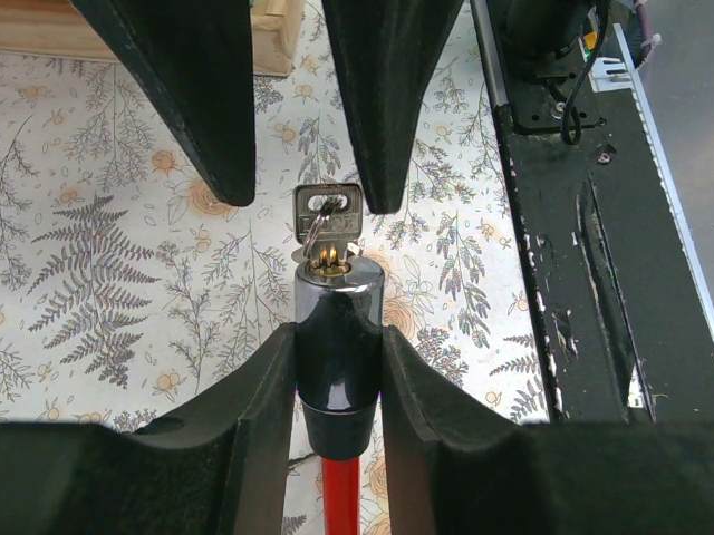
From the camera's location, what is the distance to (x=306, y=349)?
130 mm

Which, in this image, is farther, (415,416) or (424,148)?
(424,148)

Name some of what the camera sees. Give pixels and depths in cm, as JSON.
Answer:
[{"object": "black base rail", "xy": [586, 256], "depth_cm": 37.0}, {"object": "small silver key", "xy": [327, 215], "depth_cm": 12.5}, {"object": "lock", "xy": [338, 307], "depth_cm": 12.2}]

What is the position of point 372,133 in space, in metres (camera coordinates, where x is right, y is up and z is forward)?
(0.003, 0.027, 0.096)

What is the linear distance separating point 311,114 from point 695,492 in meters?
0.412

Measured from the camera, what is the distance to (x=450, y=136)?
0.406 metres

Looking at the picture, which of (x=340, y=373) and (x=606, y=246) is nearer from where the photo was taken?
(x=340, y=373)

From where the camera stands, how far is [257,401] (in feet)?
0.282

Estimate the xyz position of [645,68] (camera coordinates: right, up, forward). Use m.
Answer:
(0.255, 0.176, 0.427)

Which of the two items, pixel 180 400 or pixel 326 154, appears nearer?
pixel 180 400

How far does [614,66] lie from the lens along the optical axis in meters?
0.428

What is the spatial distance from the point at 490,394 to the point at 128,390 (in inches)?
10.08

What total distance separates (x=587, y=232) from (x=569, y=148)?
0.074m

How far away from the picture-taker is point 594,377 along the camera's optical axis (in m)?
0.341

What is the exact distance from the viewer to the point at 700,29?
1.450ft

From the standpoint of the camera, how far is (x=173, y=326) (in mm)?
351

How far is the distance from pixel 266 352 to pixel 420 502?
5.8 centimetres

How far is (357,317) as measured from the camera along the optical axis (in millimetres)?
124
